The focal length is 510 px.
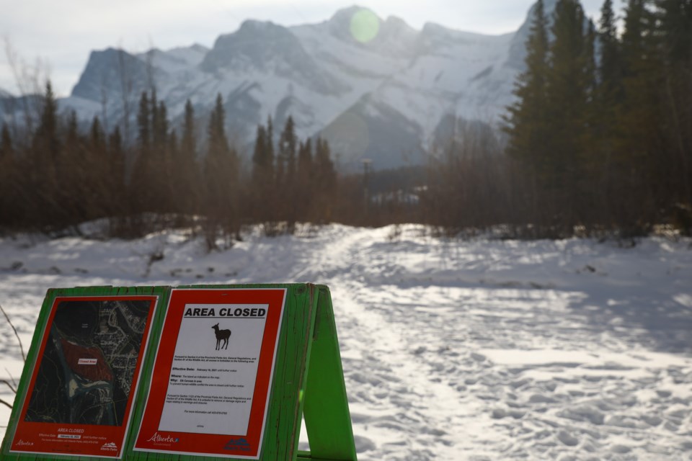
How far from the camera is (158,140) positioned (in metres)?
55.0

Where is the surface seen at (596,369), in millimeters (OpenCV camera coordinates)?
(2629, 1457, 5324)

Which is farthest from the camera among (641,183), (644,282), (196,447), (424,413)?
(641,183)

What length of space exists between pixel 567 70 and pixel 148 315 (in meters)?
32.7

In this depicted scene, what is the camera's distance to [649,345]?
6312 mm

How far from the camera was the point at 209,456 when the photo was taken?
6.18ft

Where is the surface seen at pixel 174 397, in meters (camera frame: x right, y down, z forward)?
(-0.69, 0.67, 2.03)

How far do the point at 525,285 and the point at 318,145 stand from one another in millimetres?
60503

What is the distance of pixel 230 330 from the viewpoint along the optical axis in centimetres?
210

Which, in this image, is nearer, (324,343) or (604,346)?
(324,343)

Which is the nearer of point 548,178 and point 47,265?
point 47,265

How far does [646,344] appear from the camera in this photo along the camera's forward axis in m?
6.35

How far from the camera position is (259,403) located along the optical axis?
6.36 feet

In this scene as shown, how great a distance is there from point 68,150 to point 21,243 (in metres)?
4.54

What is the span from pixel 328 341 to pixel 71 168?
22.5m

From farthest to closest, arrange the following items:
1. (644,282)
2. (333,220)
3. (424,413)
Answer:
1. (333,220)
2. (644,282)
3. (424,413)

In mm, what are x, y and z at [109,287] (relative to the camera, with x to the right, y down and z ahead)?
(-1101, 266, 2357)

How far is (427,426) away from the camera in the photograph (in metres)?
3.94

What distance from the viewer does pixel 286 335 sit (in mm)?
2057

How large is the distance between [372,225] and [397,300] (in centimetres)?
3168

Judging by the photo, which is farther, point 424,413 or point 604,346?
point 604,346

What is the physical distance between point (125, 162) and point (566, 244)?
18.0m

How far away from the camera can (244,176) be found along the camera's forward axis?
73.0 ft
